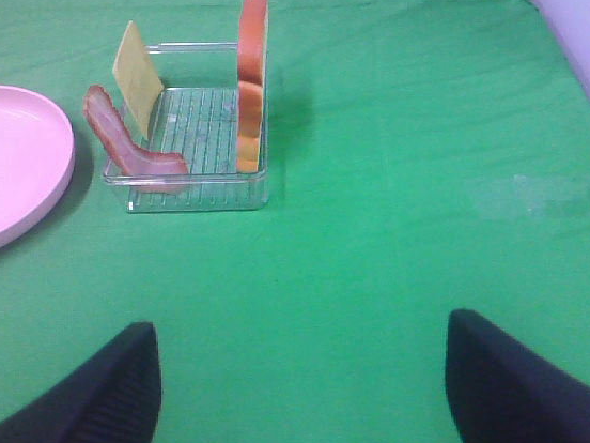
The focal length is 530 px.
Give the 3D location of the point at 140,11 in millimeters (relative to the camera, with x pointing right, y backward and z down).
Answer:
(-193, -671, -263)

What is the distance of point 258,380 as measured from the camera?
367 millimetres

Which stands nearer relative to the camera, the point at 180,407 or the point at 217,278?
the point at 180,407

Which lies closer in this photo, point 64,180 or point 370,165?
point 64,180

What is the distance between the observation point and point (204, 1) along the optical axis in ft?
2.249

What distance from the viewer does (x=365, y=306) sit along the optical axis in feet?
1.321

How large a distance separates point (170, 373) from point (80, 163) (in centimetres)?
23.6

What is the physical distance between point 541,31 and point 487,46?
7.7cm

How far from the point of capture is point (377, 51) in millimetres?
615

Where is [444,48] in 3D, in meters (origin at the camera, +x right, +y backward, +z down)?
(0.173, -0.619, -0.200)

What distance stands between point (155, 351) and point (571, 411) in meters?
0.081

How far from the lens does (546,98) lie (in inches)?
22.05

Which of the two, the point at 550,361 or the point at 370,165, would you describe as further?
the point at 370,165

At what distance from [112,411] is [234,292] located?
320 mm

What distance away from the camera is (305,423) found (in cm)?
34.8

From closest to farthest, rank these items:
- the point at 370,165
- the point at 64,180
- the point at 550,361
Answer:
the point at 550,361 < the point at 64,180 < the point at 370,165

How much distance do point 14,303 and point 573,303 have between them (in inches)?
16.47

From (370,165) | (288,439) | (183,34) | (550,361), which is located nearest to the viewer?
(288,439)

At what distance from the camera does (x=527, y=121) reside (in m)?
0.538

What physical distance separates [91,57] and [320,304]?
1.336 feet

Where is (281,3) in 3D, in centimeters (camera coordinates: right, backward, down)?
(-1.7, -68.3, -27.8)

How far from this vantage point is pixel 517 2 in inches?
26.86

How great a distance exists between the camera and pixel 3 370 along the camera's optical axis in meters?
0.372
